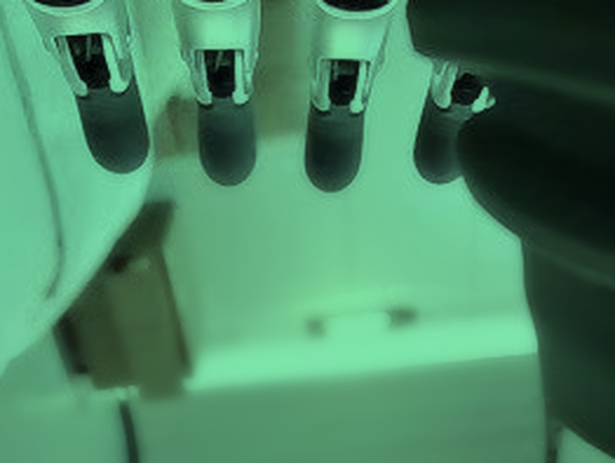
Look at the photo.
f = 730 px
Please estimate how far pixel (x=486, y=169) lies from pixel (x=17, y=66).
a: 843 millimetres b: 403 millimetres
a: 843 millimetres

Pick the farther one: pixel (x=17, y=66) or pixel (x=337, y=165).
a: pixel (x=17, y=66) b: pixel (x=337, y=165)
a: pixel (x=17, y=66)

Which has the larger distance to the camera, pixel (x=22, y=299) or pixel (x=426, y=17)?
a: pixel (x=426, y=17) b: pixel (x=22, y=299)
b: pixel (x=22, y=299)

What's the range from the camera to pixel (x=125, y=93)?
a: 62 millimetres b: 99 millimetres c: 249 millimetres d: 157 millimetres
d: 157 millimetres

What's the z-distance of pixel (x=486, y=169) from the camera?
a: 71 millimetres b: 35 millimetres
a: 71 millimetres

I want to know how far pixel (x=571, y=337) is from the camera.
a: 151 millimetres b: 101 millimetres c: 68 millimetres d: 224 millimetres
c: 68 millimetres

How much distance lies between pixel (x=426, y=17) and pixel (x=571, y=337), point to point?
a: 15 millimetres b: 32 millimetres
b: 32 millimetres

